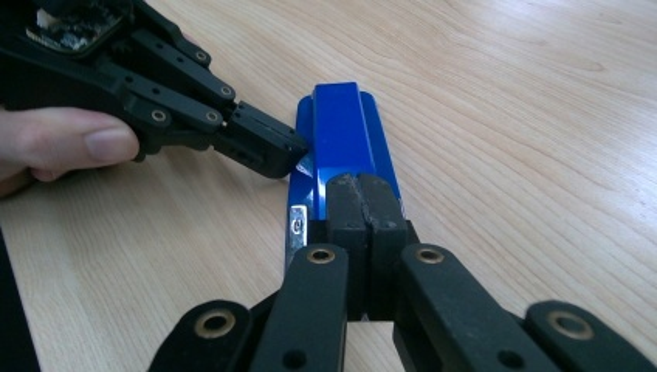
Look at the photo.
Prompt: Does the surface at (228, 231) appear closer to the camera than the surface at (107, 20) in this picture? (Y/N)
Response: N.

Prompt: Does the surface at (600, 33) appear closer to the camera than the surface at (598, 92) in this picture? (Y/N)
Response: N.

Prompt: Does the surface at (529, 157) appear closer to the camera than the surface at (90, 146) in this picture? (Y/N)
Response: N.

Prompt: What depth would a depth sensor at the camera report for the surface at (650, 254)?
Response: The surface at (650, 254) has a depth from the camera of 6.0 inches.

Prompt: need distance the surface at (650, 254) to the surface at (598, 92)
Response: Going straight from the surface at (650, 254) to the surface at (598, 92) covers 4.4 inches.

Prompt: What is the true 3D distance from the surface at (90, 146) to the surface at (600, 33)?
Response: A string stretched from the surface at (90, 146) to the surface at (600, 33) would measure 13.1 inches.

